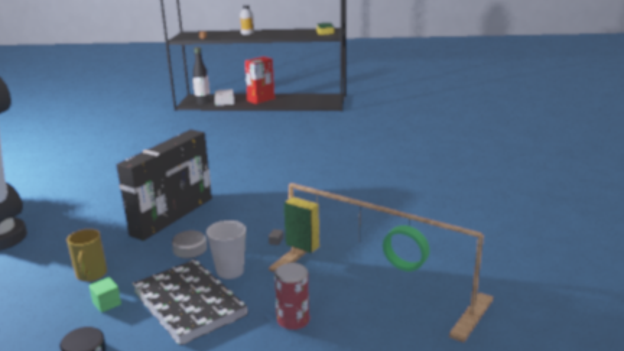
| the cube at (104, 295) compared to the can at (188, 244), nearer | cube |
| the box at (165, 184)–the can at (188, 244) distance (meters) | 0.20 |
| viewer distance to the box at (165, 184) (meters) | 1.58 |
